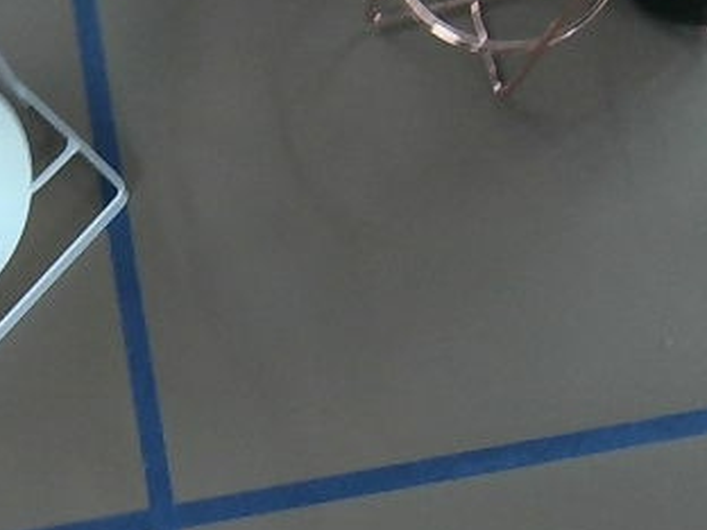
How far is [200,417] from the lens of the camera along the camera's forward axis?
0.410 m

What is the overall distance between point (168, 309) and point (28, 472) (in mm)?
85

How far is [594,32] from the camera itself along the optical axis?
44.7cm

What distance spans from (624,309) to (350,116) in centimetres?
13.3

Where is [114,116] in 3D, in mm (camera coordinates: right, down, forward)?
(-97, -61, 426)

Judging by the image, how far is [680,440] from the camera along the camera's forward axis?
1.392 ft

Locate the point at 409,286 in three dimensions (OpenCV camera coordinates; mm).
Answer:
(22, 9, 425)

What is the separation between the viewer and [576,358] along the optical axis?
42.6cm

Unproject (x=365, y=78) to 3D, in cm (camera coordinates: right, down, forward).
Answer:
(0.5, -7.6, 43.6)

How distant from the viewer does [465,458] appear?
16.38 inches

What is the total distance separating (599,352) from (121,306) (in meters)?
0.190

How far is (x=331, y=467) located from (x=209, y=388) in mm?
57

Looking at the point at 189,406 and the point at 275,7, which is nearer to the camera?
the point at 189,406

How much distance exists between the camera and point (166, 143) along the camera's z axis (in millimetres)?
426

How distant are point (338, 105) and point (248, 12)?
54 mm

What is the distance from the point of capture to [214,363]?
16.28 inches

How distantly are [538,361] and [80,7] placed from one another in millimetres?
234

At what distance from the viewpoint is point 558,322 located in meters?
0.428

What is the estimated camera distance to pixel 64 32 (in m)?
0.429
